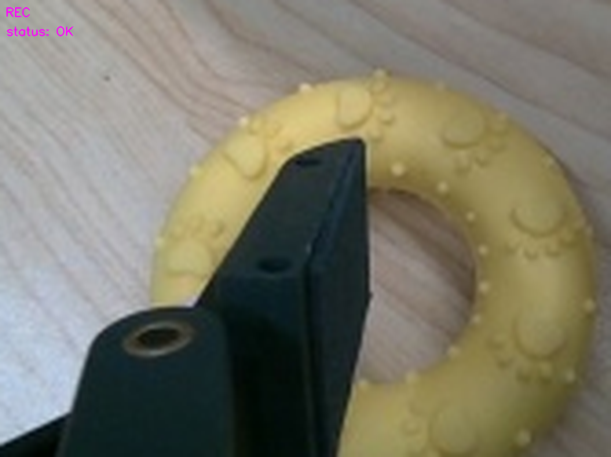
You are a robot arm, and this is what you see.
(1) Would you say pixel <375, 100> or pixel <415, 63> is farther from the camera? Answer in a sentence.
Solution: When pixel <375, 100> and pixel <415, 63> are compared by camera distance, the farther is pixel <415, 63>.
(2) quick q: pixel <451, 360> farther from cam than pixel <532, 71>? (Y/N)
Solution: N
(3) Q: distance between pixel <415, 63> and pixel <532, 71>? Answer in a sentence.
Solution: distance from pixel <415, 63> to pixel <532, 71> is roughly 22 millimetres
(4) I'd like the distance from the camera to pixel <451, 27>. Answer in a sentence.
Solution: The z-distance from the camera to pixel <451, 27> is 150 millimetres.
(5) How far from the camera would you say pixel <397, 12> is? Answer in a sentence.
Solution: From where the picture was taken, pixel <397, 12> is about 153 millimetres away.
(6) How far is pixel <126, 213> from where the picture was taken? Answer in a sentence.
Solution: Seen from the camera, pixel <126, 213> lies at a depth of 153 millimetres.
